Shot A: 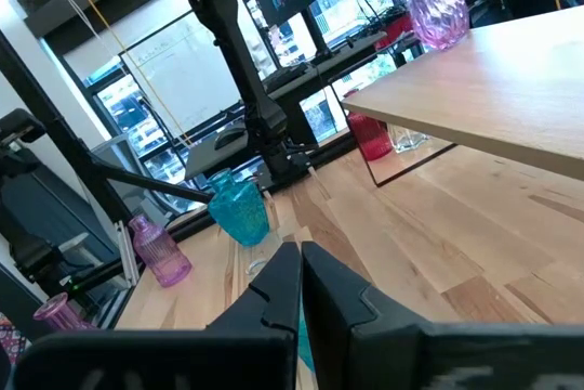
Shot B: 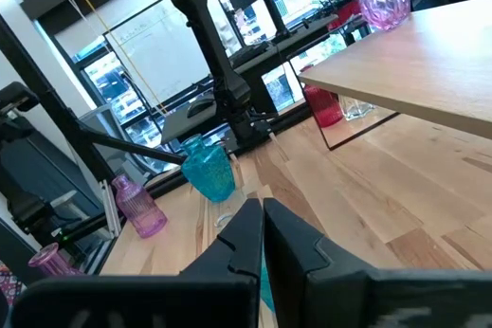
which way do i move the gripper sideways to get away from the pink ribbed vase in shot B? Left.
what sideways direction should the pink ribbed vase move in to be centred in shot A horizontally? Left.
